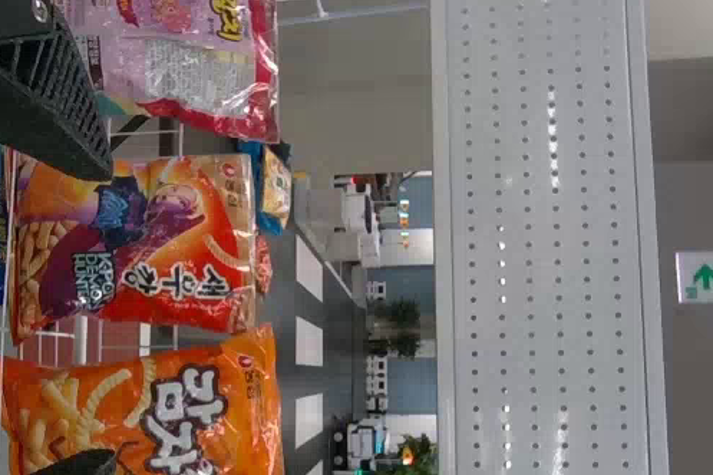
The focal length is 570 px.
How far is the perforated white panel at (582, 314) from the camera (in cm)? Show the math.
True span ≈ 18.7 cm
Edges: (437, 318), (661, 313)
Span in pixels = √((661 - 437)² + (318 - 313)²) = 224 px
Distance = focal length × true span / span in pixels = 570 × 18.7 / 224 = 47.6 cm
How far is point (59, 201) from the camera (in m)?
0.442
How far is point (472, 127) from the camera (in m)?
0.507
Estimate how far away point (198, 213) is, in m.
0.482
